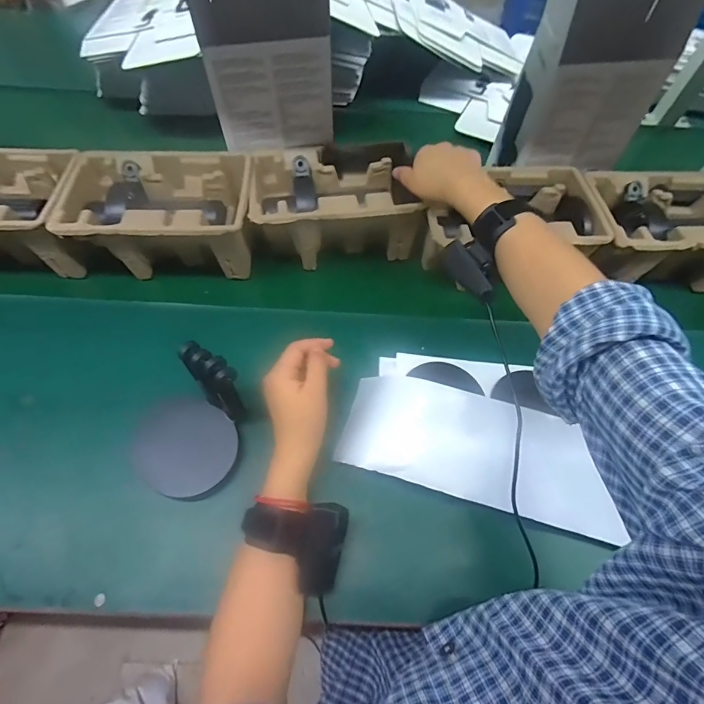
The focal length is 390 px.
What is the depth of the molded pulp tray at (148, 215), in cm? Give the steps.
Opposite edges: (47, 216), (247, 215)
True size ≈ 27.0 cm
Size in pixels = √((247 − 47)² + (216 − 215)²) = 200 px
Distance = focal length × true size / size in pixels = 390 × 27.0 / 200 = 52.6 cm
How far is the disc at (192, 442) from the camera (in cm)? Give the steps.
Opposite edges: (131, 449), (239, 449)
True size ≈ 11.8 cm
Size in pixels = 239 − 131 = 108 px
Distance = focal length × true size / size in pixels = 390 × 11.8 / 108 = 42.6 cm
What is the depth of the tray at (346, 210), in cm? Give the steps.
Opposite edges: (248, 210), (424, 210)
True size ≈ 25.0 cm
Size in pixels = 424 − 248 = 176 px
Distance = focal length × true size / size in pixels = 390 × 25.0 / 176 = 55.4 cm
